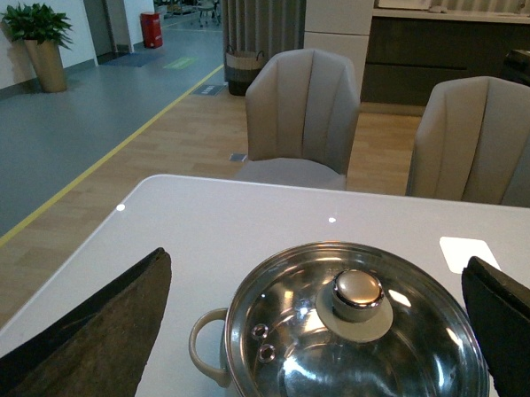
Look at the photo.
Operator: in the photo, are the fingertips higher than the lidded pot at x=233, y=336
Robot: yes
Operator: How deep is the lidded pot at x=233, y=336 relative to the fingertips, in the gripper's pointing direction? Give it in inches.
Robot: around 5.7 in
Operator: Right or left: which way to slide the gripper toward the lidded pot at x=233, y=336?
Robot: left
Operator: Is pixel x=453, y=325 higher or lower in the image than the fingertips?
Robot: lower
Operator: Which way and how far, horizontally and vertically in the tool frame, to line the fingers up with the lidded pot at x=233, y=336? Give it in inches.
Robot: 2.2 in left, 8.6 in down
